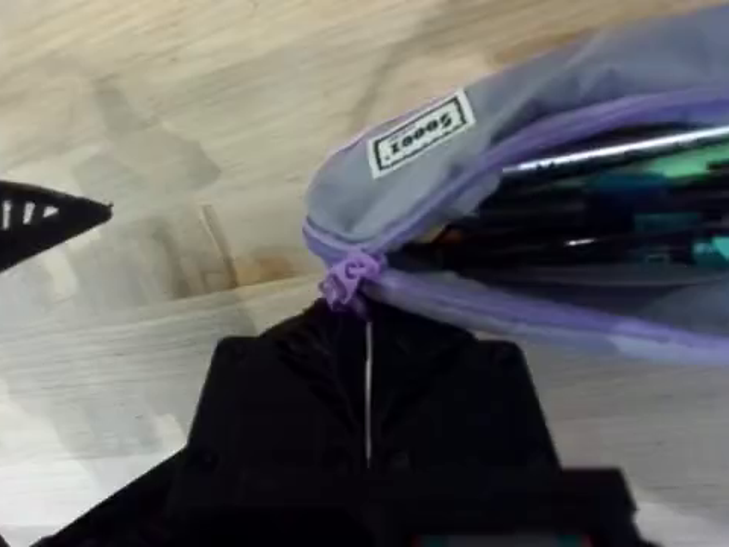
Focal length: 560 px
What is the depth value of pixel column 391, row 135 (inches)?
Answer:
~8.4 inches
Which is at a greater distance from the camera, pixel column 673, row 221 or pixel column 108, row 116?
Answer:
pixel column 108, row 116
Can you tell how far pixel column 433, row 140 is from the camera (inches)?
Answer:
~8.0 inches
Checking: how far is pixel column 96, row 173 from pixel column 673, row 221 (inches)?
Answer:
~10.9 inches
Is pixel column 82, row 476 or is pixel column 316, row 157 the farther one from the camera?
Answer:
pixel column 82, row 476
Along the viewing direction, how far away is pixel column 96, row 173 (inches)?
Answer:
~11.7 inches
